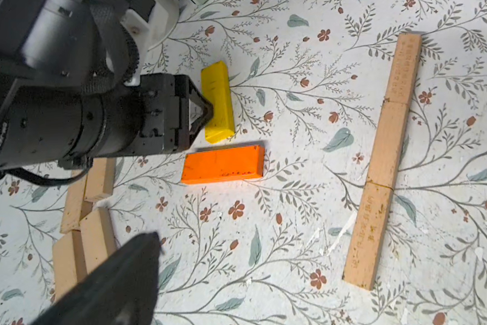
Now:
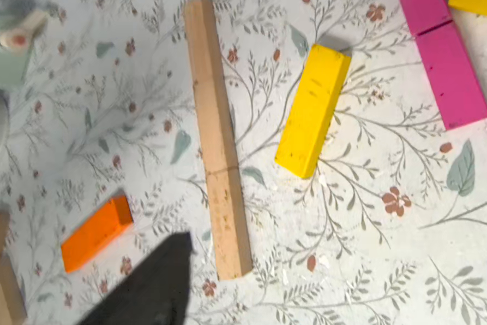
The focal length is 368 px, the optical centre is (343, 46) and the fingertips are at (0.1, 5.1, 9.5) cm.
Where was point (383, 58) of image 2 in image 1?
out of view
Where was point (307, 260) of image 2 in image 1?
[435, 315]
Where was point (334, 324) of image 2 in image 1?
out of view
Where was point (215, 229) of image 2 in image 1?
[357, 232]
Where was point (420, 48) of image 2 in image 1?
out of view
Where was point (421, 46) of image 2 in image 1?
out of view
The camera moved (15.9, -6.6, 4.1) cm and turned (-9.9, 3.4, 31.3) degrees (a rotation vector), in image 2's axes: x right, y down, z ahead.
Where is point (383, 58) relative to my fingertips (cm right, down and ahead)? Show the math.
Match in image 1: out of view, so can't triangulate
Depth ≈ 27.3 cm
Right of the camera = (x − centre x) × depth ÷ focal length = (383 − 343) × 27.3 ÷ 368 = 3.0 cm
Down from the camera = (y − centre y) × depth ÷ focal length = (58 − 46) × 27.3 ÷ 368 = 0.9 cm
From the fingertips = (right, down, depth) − fingertips = (3.0, 0.9, 27.3) − (0.1, 5.1, 9.5) = (2.9, -4.2, 17.8) cm
Would the fingertips close on that exact spot? no
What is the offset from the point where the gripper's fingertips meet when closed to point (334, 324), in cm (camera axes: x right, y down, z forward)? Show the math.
Match in image 1: out of view, so can't triangulate
Depth ≈ 25.9 cm
Right of the camera ≈ -0.6 cm
Down from the camera ≈ 18.3 cm
From the fingertips = (right, down, depth) − fingertips = (-0.6, 18.3, 25.9) − (0.1, 5.1, 9.5) = (-0.7, 13.2, 16.4) cm
Would the fingertips close on that exact spot? no
